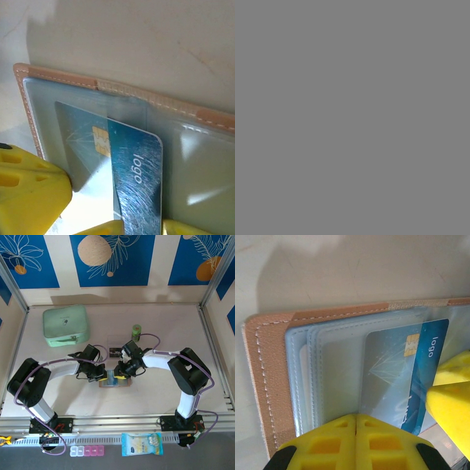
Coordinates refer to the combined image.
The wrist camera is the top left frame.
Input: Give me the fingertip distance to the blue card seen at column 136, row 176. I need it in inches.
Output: 0.9 inches
